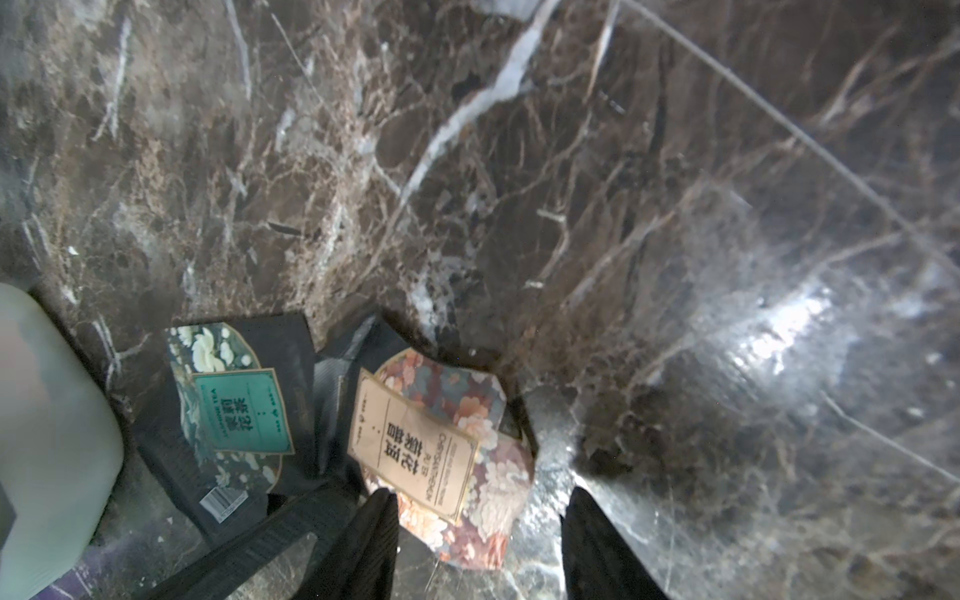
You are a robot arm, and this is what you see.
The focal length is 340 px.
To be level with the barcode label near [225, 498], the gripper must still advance 5cm.
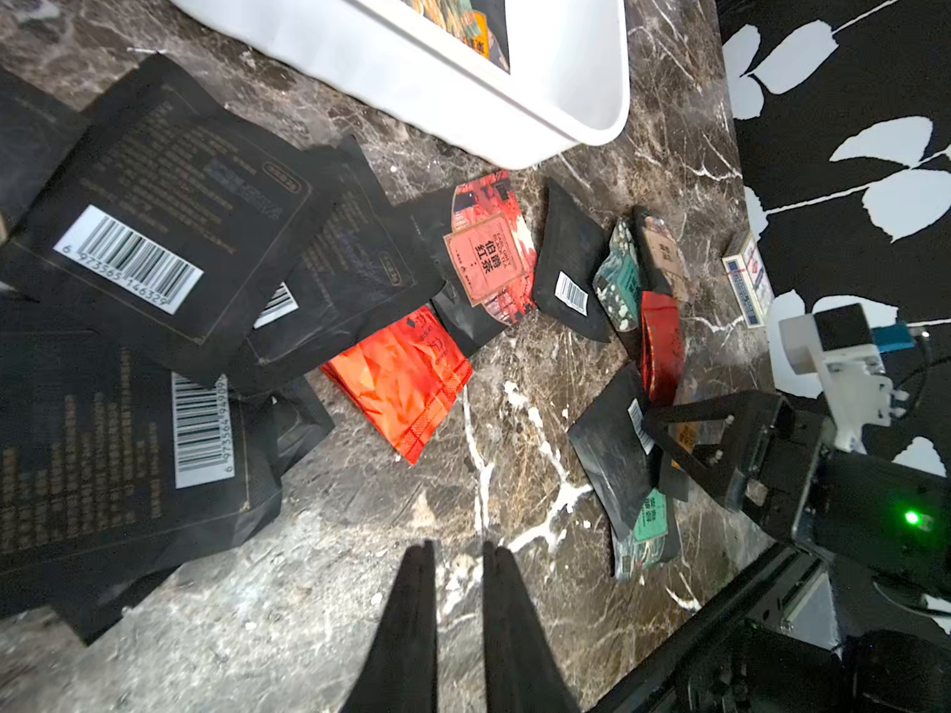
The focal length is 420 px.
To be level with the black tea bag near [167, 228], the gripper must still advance 7cm.
